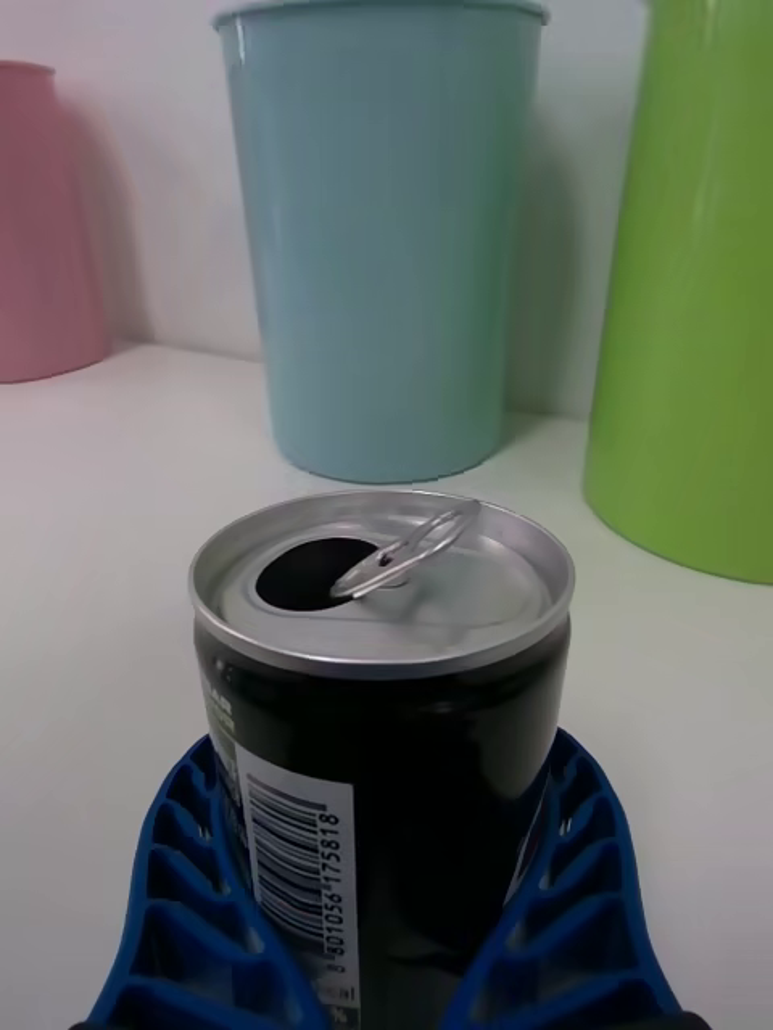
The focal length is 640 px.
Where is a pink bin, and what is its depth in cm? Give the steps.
Location: (49, 295)
Edge pixels: (53, 84), (53, 374)
Size in pixels = 374 - 84 = 290 px
Real size: about 22.3 cm
Distance from the camera = focal length * real size / size in pixels = 640 * 22.3 / 290 = 49.2 cm
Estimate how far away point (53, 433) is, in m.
0.45
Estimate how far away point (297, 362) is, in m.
0.34
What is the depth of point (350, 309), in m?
0.32
